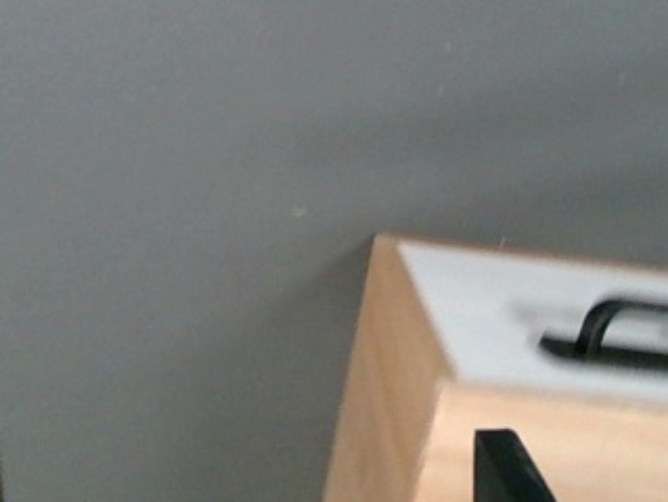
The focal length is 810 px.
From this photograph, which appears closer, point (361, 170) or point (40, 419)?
point (361, 170)

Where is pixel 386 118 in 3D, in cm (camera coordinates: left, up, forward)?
(-3.4, 8.8, 53.0)

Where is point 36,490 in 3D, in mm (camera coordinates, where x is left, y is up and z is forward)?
(220, -176, 603)

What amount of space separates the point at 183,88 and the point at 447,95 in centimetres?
17.1

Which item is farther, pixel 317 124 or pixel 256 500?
pixel 256 500

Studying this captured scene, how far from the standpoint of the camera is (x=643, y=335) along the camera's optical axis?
1.490 feet

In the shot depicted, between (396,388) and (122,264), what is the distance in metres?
0.217

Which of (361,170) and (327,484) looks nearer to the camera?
(361,170)

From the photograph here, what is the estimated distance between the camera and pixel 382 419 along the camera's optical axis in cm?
46.6

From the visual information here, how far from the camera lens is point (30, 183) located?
20.62 inches

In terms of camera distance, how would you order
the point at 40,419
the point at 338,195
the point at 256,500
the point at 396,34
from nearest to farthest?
the point at 396,34 < the point at 338,195 < the point at 40,419 < the point at 256,500

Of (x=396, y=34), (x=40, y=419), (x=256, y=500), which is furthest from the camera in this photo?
(x=256, y=500)

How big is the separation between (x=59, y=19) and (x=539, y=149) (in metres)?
0.323

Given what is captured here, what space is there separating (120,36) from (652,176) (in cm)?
36.6

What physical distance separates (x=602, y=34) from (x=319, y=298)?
256 millimetres

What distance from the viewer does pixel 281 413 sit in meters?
0.598

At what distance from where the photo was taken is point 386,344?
483mm

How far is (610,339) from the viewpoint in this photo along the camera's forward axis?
1.443ft

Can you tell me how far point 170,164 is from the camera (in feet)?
1.733

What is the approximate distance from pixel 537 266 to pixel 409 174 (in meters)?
0.104

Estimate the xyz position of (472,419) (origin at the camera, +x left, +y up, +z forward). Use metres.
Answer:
(-0.061, -0.074, 0.370)

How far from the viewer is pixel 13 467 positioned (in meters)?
0.595

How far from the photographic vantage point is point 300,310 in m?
0.572
